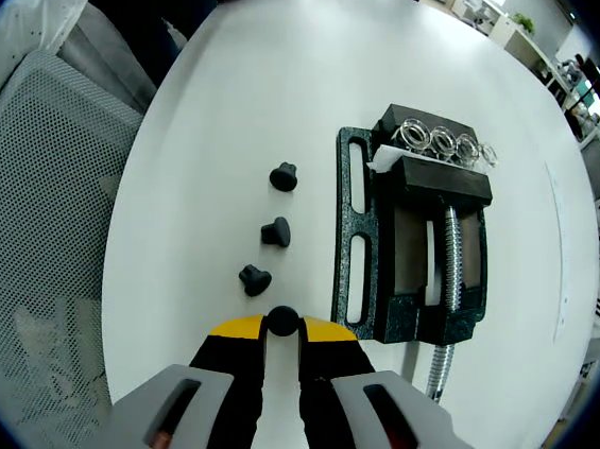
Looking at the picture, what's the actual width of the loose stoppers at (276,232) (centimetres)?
I'd estimate 1.8 centimetres.
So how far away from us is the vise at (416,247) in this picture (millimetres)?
113 millimetres from the camera.
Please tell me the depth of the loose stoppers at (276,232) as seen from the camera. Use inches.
The depth is 5.2 inches.
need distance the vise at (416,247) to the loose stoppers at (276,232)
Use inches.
roughly 3.3 inches
